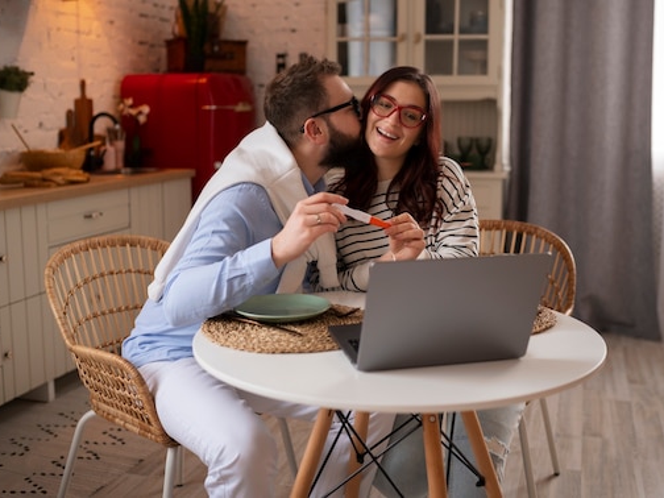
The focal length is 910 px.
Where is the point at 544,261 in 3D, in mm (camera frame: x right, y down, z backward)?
(353, 21, -1510)

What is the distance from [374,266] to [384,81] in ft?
3.56

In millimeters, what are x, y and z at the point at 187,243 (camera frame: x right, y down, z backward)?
(-318, -13, -2024)

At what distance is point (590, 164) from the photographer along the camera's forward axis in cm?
439

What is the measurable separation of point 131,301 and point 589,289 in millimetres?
2189

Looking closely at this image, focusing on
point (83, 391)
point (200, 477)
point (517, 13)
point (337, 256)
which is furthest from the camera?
point (517, 13)

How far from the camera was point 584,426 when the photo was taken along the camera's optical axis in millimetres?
3266

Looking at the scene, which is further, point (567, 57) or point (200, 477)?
point (567, 57)

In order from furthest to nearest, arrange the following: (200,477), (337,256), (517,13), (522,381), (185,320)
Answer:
(517,13) → (200,477) → (337,256) → (185,320) → (522,381)

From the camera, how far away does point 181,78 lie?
4390 millimetres

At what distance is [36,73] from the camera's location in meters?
3.95

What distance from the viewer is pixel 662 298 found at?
4.34 m

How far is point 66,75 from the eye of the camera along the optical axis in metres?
4.15

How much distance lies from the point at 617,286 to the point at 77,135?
2660mm

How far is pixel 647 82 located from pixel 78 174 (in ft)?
8.46

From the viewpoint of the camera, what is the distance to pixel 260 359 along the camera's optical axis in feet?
5.34

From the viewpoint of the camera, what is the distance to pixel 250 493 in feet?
5.87

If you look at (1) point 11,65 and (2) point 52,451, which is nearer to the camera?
(2) point 52,451

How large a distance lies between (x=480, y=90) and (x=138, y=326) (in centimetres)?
256

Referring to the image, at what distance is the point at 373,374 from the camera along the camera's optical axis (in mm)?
1531

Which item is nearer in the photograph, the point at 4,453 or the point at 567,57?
the point at 4,453

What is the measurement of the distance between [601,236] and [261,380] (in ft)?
10.6

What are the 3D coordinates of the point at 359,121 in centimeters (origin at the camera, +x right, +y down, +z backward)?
(6, -30, -219)
